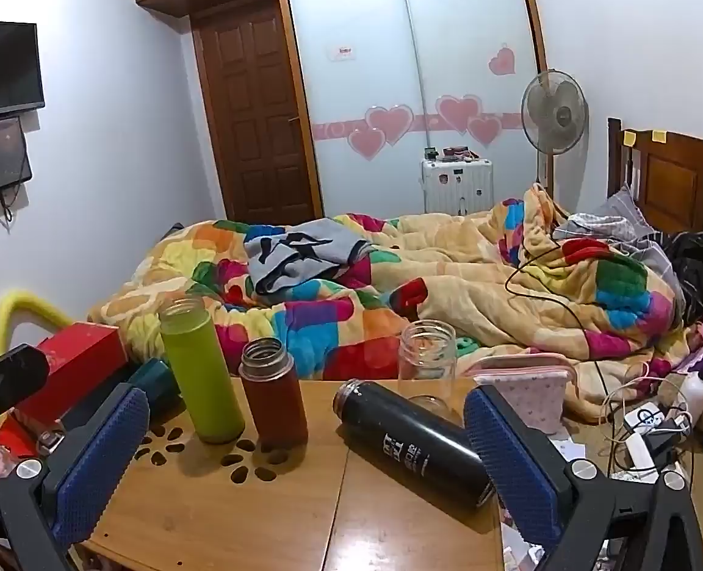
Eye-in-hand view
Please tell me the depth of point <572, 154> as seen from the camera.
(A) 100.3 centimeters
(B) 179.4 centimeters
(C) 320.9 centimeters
(B)

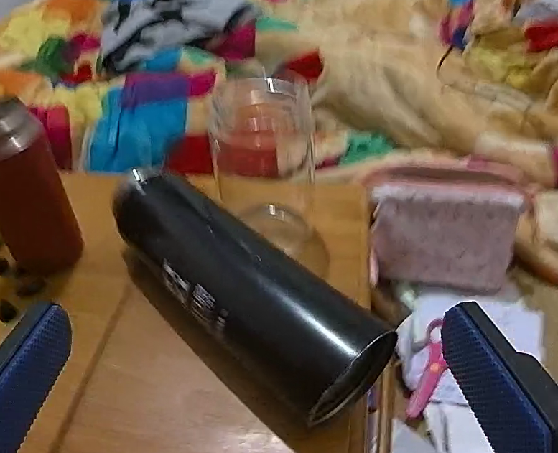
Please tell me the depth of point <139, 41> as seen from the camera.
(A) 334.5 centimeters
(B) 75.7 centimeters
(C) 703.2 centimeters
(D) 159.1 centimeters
(B)

